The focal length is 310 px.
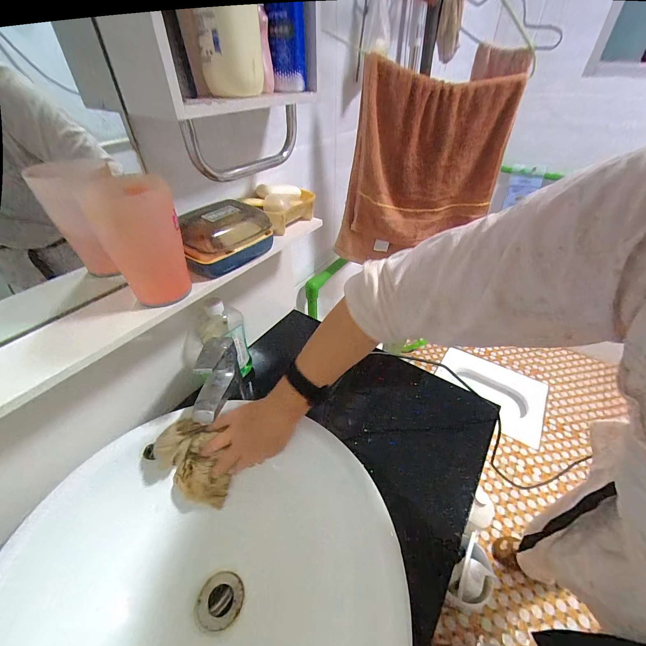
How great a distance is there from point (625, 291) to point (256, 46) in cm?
42.9

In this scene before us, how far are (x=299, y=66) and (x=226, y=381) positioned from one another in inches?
18.45

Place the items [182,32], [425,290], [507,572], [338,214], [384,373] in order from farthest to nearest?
1. [507,572]
2. [338,214]
3. [384,373]
4. [182,32]
5. [425,290]

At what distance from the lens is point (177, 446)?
17.51 inches

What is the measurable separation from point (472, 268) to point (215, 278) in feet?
1.050

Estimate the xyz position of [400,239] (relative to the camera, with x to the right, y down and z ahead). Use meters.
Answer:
(0.182, -0.198, 0.729)

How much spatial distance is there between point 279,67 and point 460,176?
1.351ft

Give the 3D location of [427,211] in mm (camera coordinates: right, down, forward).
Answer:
(235, -249, 690)

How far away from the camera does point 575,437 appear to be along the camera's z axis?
4.440 ft

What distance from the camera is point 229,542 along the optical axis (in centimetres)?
47.6

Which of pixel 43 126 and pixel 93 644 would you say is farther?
pixel 43 126

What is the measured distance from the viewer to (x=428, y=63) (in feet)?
2.549

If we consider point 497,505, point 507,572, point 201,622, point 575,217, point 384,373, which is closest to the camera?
point 575,217

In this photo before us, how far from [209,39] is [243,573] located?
68.6 centimetres

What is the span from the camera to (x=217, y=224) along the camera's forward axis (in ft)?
1.385

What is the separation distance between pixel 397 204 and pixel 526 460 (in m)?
1.244

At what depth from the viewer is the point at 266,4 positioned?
374mm

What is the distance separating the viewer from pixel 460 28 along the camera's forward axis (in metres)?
0.789

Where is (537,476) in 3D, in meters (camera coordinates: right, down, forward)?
(0.856, 0.614, 1.231)

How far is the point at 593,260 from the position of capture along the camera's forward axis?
193 mm

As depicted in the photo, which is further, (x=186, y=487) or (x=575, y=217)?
(x=186, y=487)

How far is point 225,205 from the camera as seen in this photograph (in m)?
0.456

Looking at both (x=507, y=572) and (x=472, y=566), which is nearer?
(x=472, y=566)
